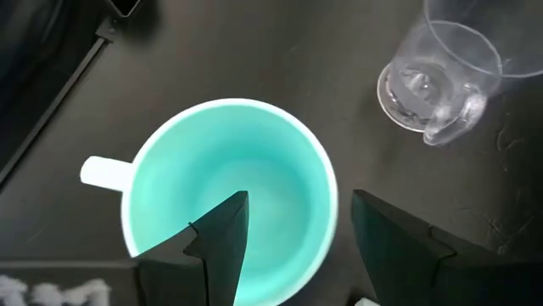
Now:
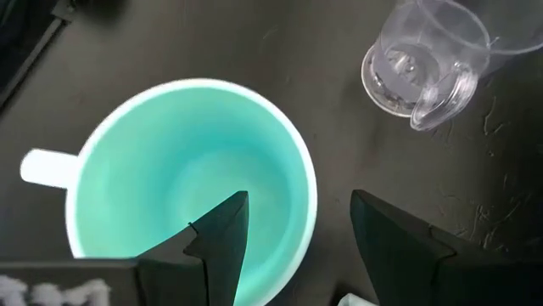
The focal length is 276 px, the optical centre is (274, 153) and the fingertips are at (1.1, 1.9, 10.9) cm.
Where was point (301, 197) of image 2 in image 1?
[323, 206]
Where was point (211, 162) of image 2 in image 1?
[237, 170]
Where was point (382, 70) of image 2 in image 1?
[396, 88]
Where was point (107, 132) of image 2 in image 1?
[155, 143]
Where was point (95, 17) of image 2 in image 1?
[132, 36]
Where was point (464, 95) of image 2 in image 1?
[474, 114]
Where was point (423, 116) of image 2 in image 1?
[436, 132]
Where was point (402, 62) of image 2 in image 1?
[417, 80]
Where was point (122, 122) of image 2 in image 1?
[167, 135]
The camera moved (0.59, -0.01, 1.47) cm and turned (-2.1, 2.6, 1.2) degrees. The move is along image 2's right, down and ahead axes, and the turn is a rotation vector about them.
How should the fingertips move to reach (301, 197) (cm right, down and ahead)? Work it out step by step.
In image 1: (323, 206)
Lens distortion: small
Corrected for the turn = (323, 206) rotated by (2.1, -2.6, -1.2) degrees = (311, 194)
Shift in x = 311 − 301 = 10 px
Pixels from centre = 311 − 274 = 37 px
Depth = (focal length × move right − pixels from centre × move ahead) / shift = (276 × 0.59 − 37 × 1.47) / 10 = (162.84 − 54.39) / 10 = 108.45 / 10 = 10.8 cm
Right of the camera = (x − centre x) × depth / focal length = (301 − 274) × 10.8 / 276 = 1.1 cm
Down from the camera = (y − centre y) × depth / focal length = (197 − 153) × 10.8 / 276 = 1.7 cm
From the fingertips = (right, down, depth) − fingertips = (1.1, 1.7, 10.8) − (1.1, 1.9, 10.9) = (0.0, -0.2, -0.1) cm
If I closed now, would that point be between the fingertips? yes
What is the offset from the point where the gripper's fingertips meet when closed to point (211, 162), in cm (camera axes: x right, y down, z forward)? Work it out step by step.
In image 1: (237, 170)
Lens distortion: small
Corrected for the turn = (237, 170) rotated by (2.1, -2.6, -1.2) degrees = (224, 161)
Shift in x = 224 − 211 = 13 px
Pixels from centre = 224 − 274 = -50 px
Depth = (focal length × move right − pixels from centre × move ahead) / shift = (276 × 0.59 − (-50) × 1.47) / 13 = (162.84 − (-73.5)) / 13 = 236.34 / 13 = 18.2 cm
Right of the camera = (x − centre x) × depth / focal length = (211 − 274) × 18.2 / 276 = -4.2 cm
Down from the camera = (y − centre y) × depth / focal length = (162 − 153) × 18.2 / 276 = 0.6 cm
From the fingertips = (right, down, depth) − fingertips = (-4.2, 0.6, 18.2) − (1.1, 1.9, 10.9) = (-5.3, -1.3, 7.3) cm
If I closed now, would that point be between the fingertips? no
